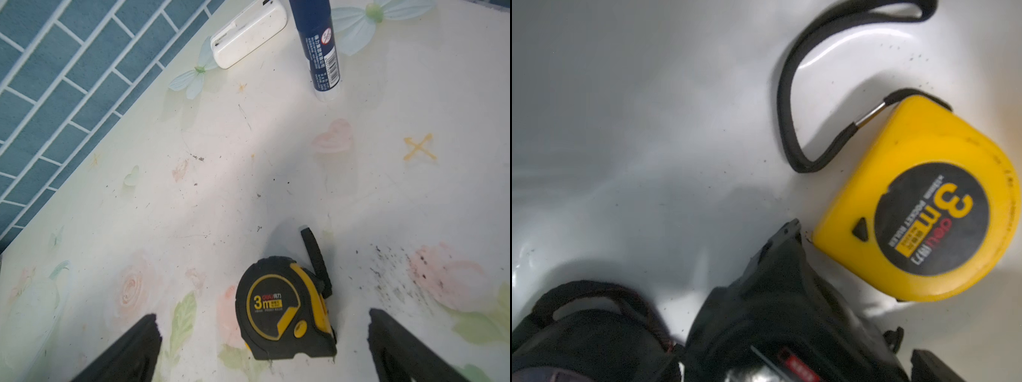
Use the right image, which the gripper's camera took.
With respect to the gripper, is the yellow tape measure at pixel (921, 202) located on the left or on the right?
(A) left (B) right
B
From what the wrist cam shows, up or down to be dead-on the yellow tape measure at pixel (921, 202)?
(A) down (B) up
B
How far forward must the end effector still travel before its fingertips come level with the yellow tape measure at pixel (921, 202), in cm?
0.8 cm
